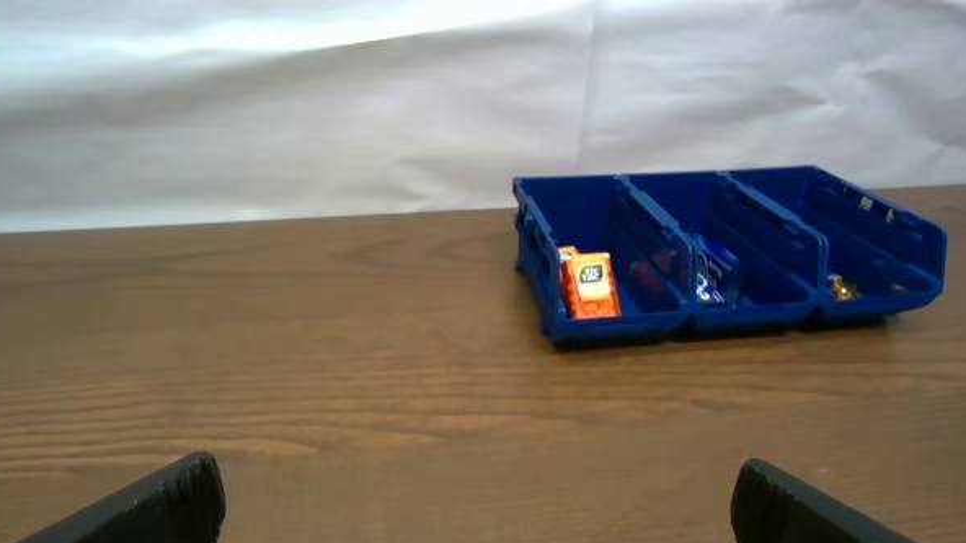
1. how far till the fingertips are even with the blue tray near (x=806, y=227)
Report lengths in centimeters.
31.4 centimetres from the fingertips.
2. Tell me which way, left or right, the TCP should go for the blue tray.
Confirmed: right.
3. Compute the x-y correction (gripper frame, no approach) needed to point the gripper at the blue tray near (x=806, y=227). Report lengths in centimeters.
Go 23.1 centimetres to the right and 5.5 centimetres down.
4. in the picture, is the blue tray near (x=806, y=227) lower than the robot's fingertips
No.
